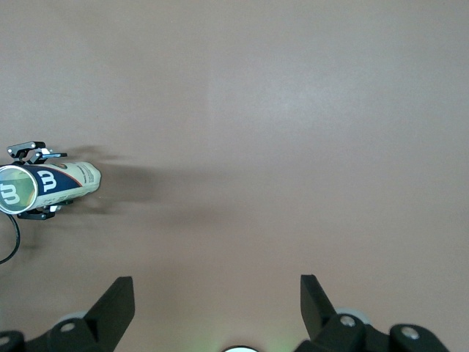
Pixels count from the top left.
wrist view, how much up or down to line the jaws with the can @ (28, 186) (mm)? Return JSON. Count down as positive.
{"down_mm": -12}
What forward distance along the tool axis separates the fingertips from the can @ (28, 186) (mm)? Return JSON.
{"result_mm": 287}
